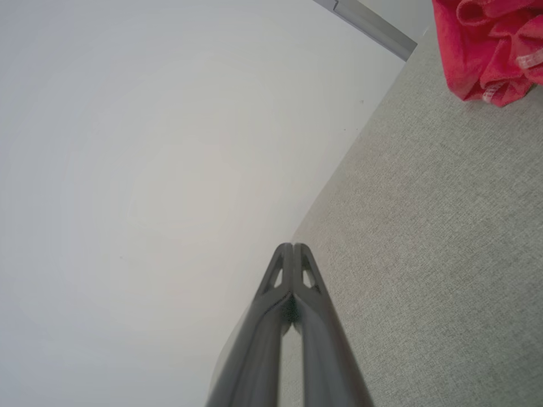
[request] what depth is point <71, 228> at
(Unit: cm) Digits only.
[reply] 64.2
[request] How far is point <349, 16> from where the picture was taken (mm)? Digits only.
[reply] 542
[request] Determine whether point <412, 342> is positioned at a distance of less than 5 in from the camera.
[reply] No
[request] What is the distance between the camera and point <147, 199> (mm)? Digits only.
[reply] 670
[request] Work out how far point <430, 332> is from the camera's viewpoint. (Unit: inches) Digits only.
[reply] 6.5
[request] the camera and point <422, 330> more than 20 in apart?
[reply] No
